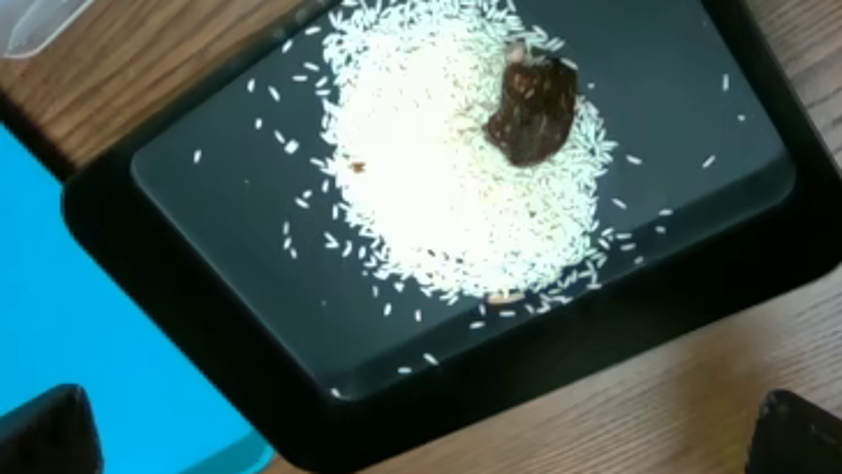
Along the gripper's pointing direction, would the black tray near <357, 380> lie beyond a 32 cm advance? No
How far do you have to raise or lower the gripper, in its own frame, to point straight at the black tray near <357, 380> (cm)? The up/down move of the end effector in its own frame that lines it up with the black tray near <357, 380> is 19.3 cm down.
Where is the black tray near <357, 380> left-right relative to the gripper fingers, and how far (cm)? Roughly 3.3 cm left for the black tray near <357, 380>.
